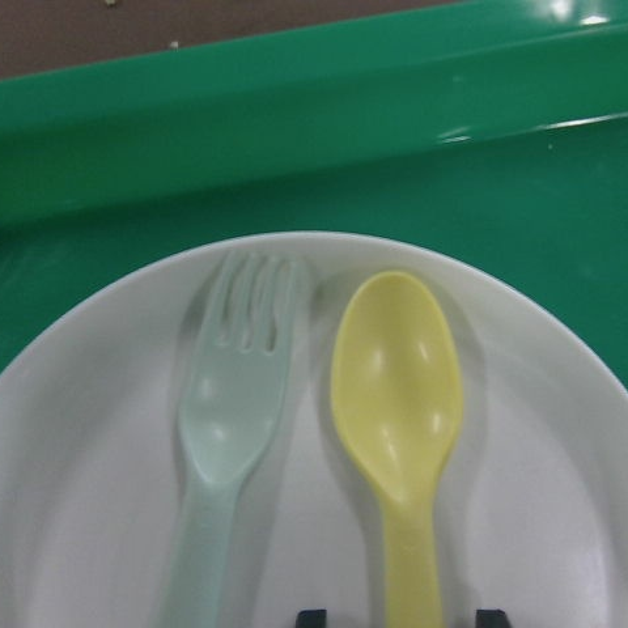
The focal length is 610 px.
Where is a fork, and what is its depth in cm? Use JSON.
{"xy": [234, 386], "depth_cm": 15.5}
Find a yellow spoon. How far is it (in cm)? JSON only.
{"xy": [398, 395], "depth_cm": 15.4}
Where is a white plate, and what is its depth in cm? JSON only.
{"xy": [565, 530], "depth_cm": 16.1}
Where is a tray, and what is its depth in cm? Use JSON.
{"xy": [581, 149], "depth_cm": 17.6}
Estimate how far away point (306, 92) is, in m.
0.147
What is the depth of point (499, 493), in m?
0.161
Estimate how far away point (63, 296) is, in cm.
16.7
